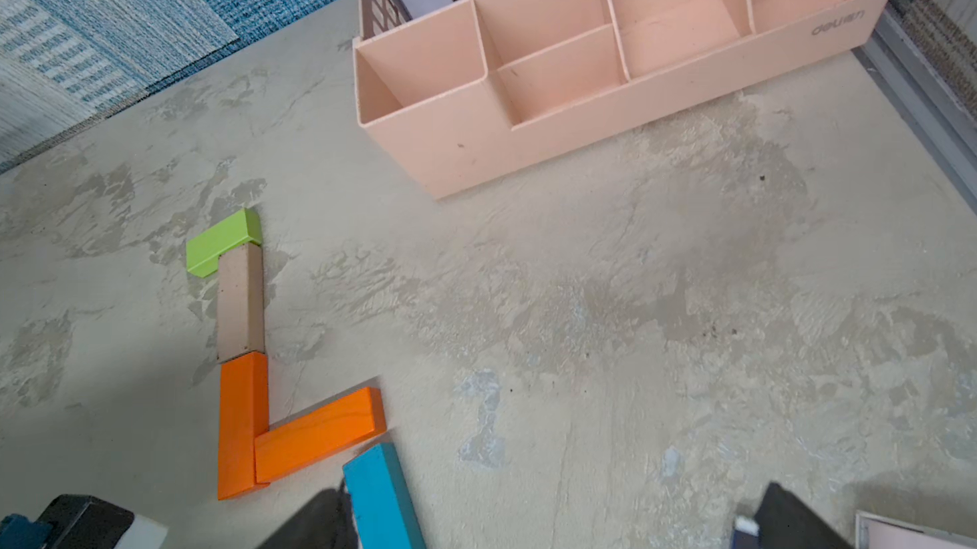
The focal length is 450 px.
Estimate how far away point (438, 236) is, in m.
0.34
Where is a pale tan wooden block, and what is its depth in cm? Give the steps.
Position in the image: (241, 295)
Edges: (239, 247), (241, 355)
Apparent size = √((241 - 239)² + (355 - 247)²) = 108 px
True size ≈ 8.7 cm
Depth = focal length × true size / apparent size = 450 × 8.7 / 108 = 36.2 cm
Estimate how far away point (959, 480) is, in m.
0.22
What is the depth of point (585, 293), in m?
0.30
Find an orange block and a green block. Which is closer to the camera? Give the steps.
Orange block: at (348, 420), depth ≈ 29.7 cm
Green block: at (236, 231), depth ≈ 37.9 cm
Comparison: 29.7 < 37.9
Closer: orange block
